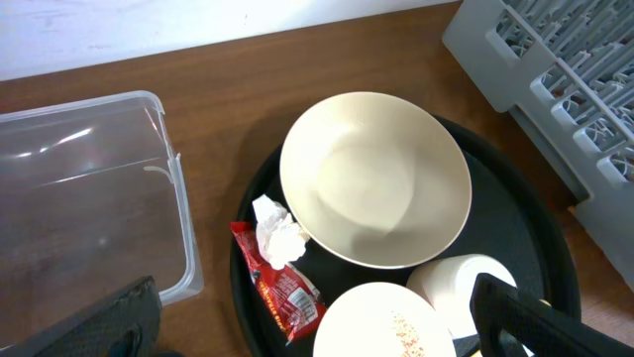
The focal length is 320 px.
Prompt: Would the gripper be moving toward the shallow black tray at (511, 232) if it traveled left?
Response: no

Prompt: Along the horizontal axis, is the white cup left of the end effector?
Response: no

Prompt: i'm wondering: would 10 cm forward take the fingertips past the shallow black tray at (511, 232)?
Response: no

